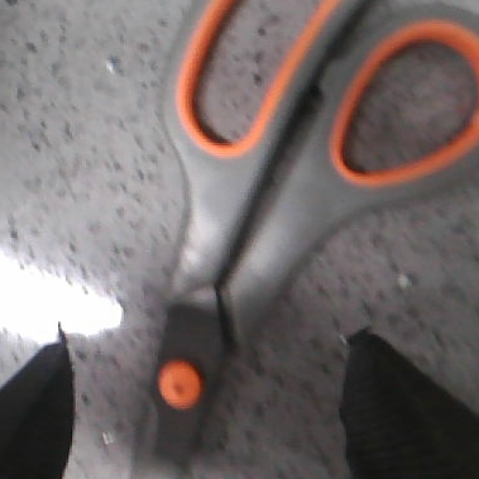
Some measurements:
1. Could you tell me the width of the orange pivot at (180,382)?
1.1cm
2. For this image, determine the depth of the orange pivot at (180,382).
Close to 14.7cm.
